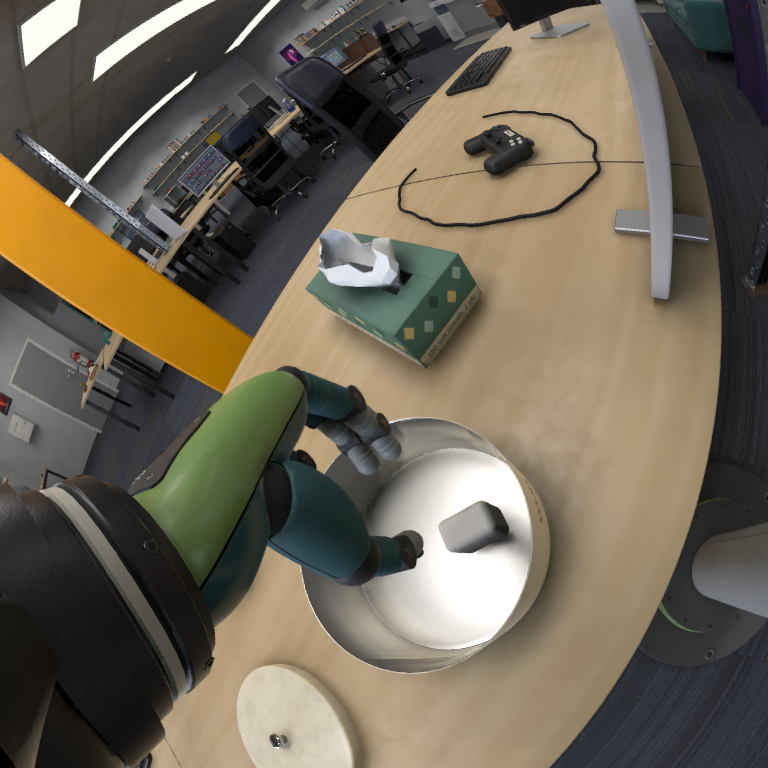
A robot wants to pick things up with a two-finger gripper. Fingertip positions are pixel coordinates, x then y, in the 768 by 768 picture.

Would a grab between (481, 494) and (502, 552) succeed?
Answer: Yes

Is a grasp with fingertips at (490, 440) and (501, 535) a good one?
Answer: No

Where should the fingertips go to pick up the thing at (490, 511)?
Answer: [[466, 504], [491, 556]]

